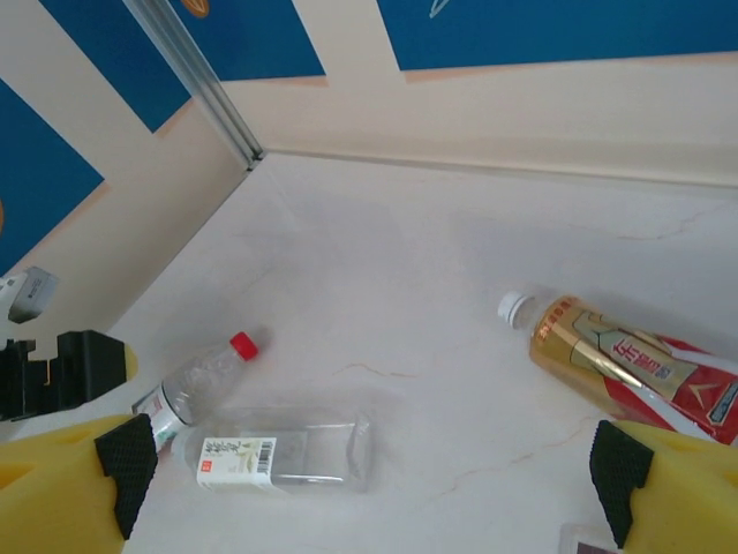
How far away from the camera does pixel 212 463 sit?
39.7 centimetres

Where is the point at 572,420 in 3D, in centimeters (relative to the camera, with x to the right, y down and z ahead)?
(16.2, 11.3, 35.5)

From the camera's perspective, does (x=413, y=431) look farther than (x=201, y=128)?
No

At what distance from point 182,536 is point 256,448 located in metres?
0.124

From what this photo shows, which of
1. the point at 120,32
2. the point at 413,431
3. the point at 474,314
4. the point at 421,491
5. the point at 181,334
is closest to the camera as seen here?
the point at 421,491

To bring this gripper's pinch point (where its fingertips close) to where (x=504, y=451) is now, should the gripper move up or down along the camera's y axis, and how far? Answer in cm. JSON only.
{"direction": "down", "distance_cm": 10.6}

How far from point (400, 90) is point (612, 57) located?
24.7 cm

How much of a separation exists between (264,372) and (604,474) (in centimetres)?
44.7

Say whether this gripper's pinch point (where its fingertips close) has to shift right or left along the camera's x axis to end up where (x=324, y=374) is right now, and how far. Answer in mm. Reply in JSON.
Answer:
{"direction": "left", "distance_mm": 45}

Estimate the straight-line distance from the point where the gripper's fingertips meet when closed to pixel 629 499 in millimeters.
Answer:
49

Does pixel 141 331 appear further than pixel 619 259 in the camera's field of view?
Yes

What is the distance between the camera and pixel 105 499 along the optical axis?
7.9 cm

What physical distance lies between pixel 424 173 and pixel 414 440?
1.181 ft

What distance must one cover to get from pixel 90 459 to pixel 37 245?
0.706m

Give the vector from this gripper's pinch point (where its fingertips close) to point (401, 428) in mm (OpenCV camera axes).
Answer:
(30, 102, 310)

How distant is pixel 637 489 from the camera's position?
80 millimetres

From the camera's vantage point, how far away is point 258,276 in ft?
1.996

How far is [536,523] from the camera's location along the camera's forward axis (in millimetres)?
322

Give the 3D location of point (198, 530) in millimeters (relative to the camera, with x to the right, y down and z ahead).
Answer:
(-155, 233, 414)

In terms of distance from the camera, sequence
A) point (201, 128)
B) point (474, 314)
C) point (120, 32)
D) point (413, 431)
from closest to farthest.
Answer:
point (413, 431) < point (474, 314) < point (120, 32) < point (201, 128)

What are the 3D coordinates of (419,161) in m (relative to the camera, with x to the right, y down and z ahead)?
(0.075, -0.165, 0.647)

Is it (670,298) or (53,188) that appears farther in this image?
(53,188)

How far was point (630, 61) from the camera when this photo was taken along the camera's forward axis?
15.93 inches

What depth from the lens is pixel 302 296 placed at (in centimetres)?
55.4

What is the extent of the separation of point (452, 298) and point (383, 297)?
7.9cm

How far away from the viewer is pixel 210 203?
837 mm

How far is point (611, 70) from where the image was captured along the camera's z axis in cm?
41.9
